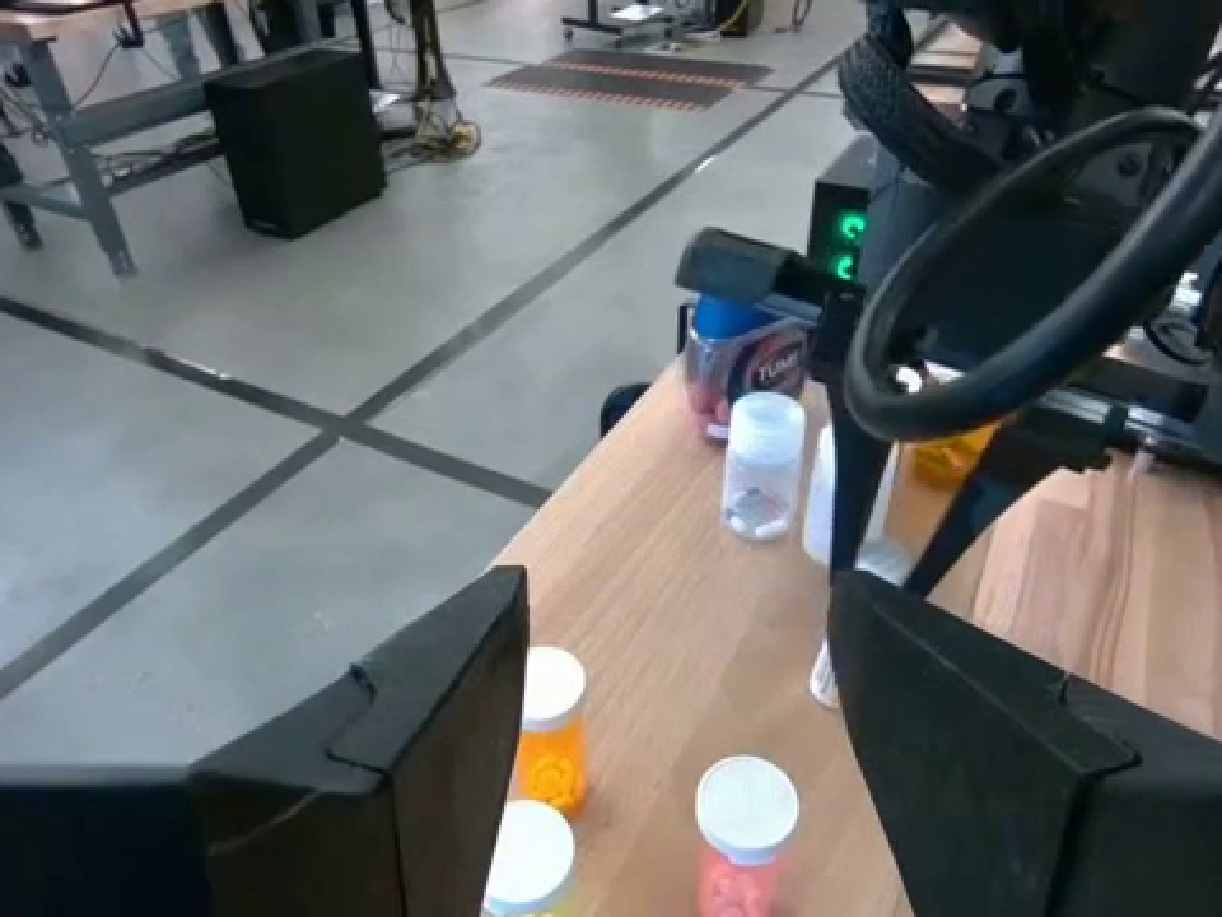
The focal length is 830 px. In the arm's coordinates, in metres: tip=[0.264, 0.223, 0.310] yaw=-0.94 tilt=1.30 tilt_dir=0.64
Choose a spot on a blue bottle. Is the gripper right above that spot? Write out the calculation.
Blue bottle: pixel (721, 360)
Where the gripper would land: below the image
Error right in the image ≈ 0.034 m
Error up in the image ≈ 0.279 m
Image right, in the arm's axes = (cos(yaw), sin(yaw)) = (cos(-0.94), sin(-0.94)) = (0.590, -0.808)
Image up, in the arm's axes = (-sin(yaw), cos(yaw)) = (0.808, 0.590)
Move = error right × image right + error up × image up = 0.034 × (0.590, -0.808) + 0.279 × (0.808, 0.590) = (0.245, 0.137) m
Target = tip + move = (0.264, 0.223) + (0.245, 0.137) = (0.509, 0.360) m
Length of the move = √(0.245² + 0.137²) = 0.281 m
Lined up (within 0.02 m)? 0.281 ≥ 0.02, so no
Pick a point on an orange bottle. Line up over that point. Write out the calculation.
Orange bottle: pixel (551, 727)
Where the gripper would land: below the image
Error right in the image ≈ -0.036 m
Error up in the image ≈ 0.072 m
Image right, in the arm's axes = (cos(yaw), sin(yaw)) = (cos(-0.94), sin(-0.94)) = (0.590, -0.808)
Image up, in the arm's axes = (-sin(yaw), cos(yaw)) = (0.808, 0.590)
Move = error right × image right + error up × image up = -0.036 × (0.590, -0.808) + 0.072 × (0.808, 0.590) = (0.037, 0.072) m
Target = tip + move = (0.264, 0.223) + (0.037, 0.072) = (0.301, 0.295) m
Length of the move = √(0.037² + 0.072²) = 0.081 m
Lined up before moving (within 0.02 m)? 0.081 ≥ 0.02, so no
